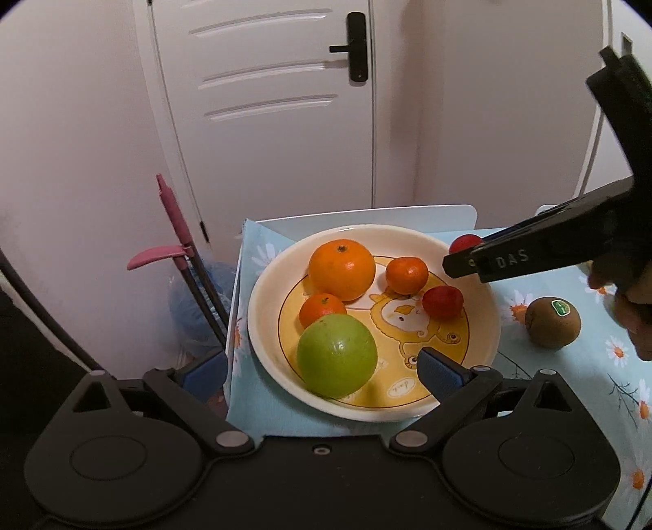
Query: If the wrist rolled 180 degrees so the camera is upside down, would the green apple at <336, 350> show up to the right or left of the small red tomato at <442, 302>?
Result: right
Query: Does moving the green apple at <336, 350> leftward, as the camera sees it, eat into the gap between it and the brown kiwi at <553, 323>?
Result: no
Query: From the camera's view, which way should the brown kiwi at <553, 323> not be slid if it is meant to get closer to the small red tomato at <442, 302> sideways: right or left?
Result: right
